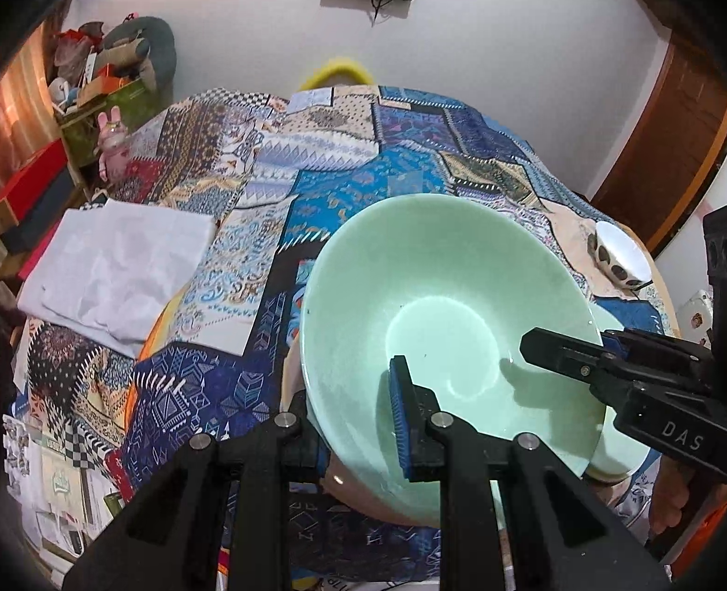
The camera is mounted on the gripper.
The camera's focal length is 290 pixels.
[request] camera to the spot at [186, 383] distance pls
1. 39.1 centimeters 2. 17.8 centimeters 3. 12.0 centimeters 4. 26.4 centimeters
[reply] 2. 17.8 centimeters
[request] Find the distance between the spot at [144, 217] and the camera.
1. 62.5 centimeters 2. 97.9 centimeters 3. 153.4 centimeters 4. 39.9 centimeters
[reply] 4. 39.9 centimeters
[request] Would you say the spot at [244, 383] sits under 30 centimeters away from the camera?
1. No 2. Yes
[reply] 2. Yes
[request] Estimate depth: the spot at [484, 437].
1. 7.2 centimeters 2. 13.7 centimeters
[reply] 1. 7.2 centimeters
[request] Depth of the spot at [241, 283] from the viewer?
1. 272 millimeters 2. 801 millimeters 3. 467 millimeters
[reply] 1. 272 millimeters
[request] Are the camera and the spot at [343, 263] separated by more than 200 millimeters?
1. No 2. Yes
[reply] 1. No
